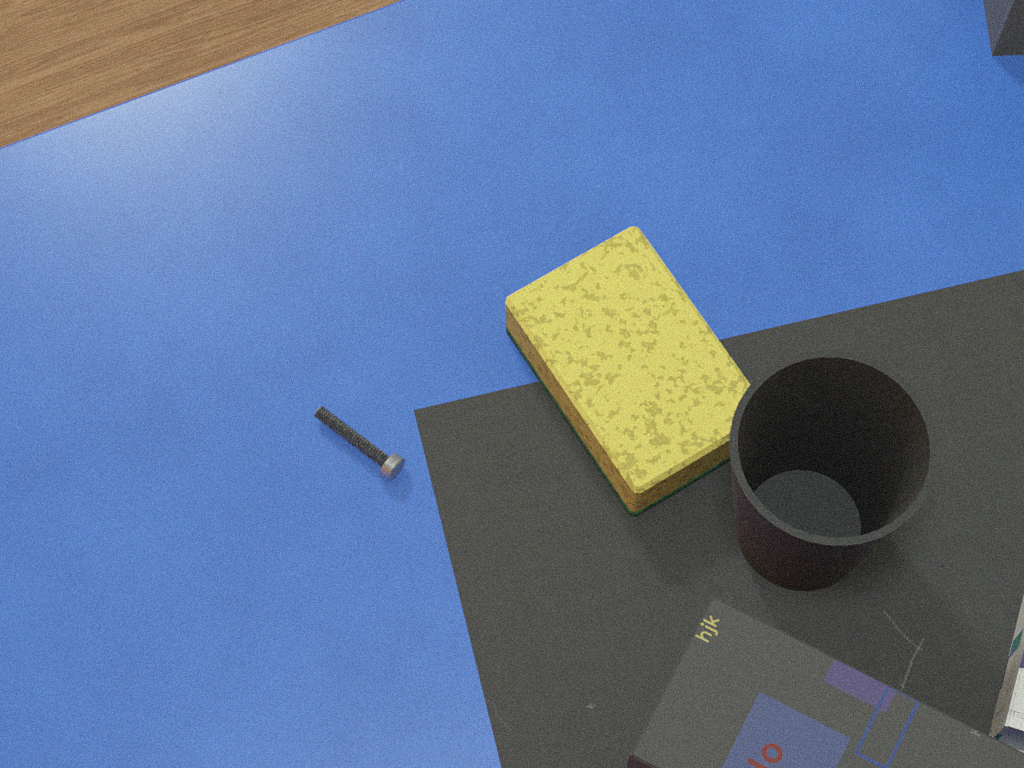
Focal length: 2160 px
Question: Say the depth of the sponge seen at (630, 368). Tell me briefly.
Answer: 34.3 in, roughly.

Question: Could you estimate how far pixel (820, 652) is from the camera? Tell me briefly.
Answer: Looks like 26.3 in.

Question: which one closer to camera, pixel (398, 212) or pixel (870, 364)? Answer in a sentence.
Answer: That's pixel (870, 364).

Question: what is distance of the bolt seen at (362, 444) to the camera
Answer in a sentence.
Answer: It's about 34.9 in away.

Question: What is the depth value of pixel (893, 678)? Tell me briefly.
Answer: Somewhere near 33.7 in.

